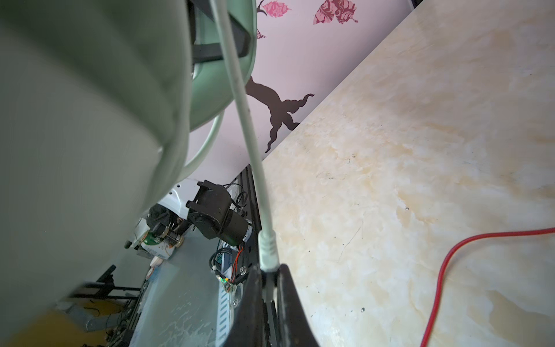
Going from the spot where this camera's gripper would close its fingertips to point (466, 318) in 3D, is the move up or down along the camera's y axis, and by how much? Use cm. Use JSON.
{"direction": "down", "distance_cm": 7.1}

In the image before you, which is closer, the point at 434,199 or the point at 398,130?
the point at 434,199

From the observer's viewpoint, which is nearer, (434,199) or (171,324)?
(434,199)

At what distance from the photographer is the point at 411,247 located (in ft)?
0.722

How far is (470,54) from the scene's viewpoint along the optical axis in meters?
0.322

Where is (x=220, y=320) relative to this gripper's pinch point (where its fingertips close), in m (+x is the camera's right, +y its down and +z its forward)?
(-0.086, 0.215, 0.258)

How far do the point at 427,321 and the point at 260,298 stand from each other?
0.659ft

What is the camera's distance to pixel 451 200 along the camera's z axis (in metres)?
0.220

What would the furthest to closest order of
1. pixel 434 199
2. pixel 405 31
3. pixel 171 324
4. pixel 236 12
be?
pixel 405 31
pixel 171 324
pixel 434 199
pixel 236 12

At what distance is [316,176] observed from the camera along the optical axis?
413 millimetres

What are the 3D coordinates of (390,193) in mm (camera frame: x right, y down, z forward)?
(172, 39, 275)

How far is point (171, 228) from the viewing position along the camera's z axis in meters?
0.747

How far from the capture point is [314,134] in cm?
52.8

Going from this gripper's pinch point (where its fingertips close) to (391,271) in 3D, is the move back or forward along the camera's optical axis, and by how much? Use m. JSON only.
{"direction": "forward", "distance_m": 0.126}

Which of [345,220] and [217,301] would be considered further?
[217,301]

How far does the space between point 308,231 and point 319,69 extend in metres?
0.515

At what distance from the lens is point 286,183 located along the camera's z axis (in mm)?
480

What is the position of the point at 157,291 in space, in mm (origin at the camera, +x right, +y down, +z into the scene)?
(-350, 376, 613)

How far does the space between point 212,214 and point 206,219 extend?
0.74 inches

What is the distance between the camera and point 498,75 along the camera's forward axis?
10.56 inches

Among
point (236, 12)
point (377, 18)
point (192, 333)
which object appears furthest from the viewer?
point (377, 18)

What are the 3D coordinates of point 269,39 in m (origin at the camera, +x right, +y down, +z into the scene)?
(0.002, -0.354, 0.591)

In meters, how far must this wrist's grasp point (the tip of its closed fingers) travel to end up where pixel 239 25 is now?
0.164

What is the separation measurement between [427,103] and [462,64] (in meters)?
0.082

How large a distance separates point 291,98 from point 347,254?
51.9cm

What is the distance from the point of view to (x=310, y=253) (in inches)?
12.21

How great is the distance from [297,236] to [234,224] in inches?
5.48
